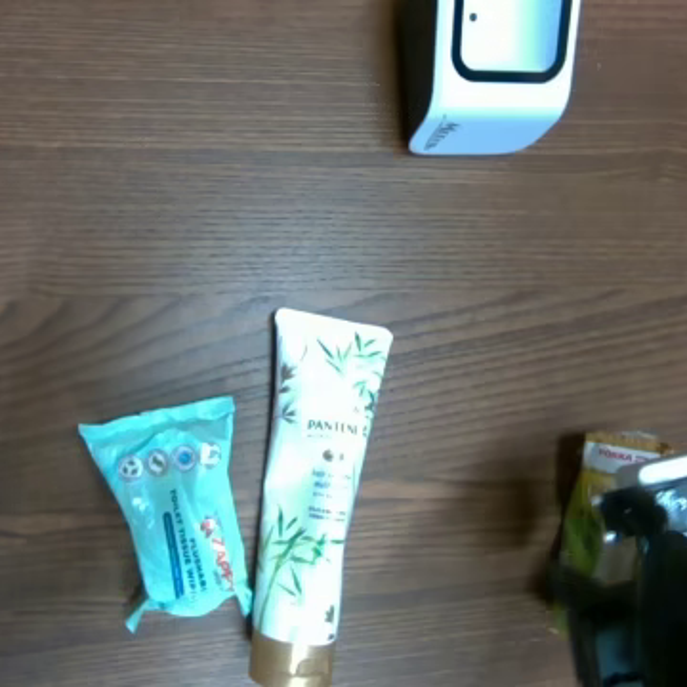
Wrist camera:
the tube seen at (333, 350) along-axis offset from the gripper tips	264 millimetres
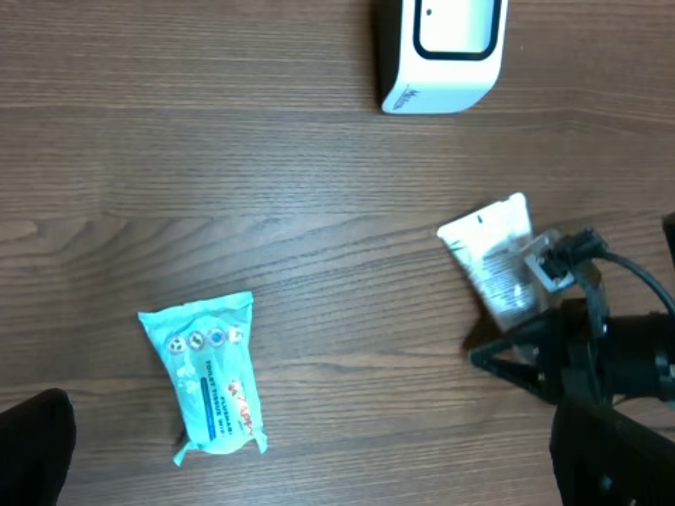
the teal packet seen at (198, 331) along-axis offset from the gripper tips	217 millimetres
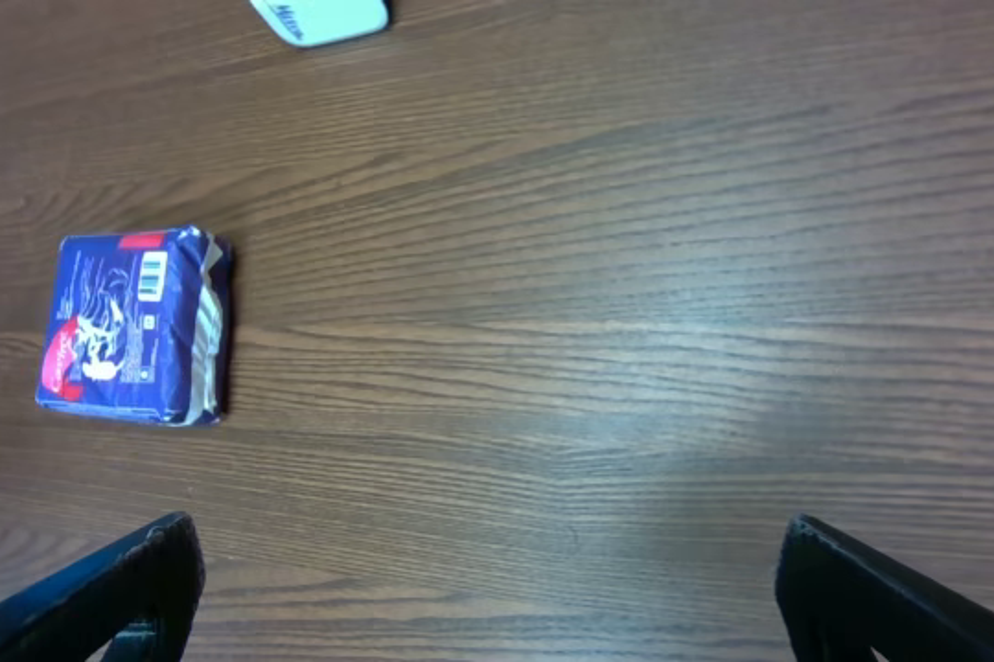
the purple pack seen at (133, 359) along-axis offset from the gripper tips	272 millimetres
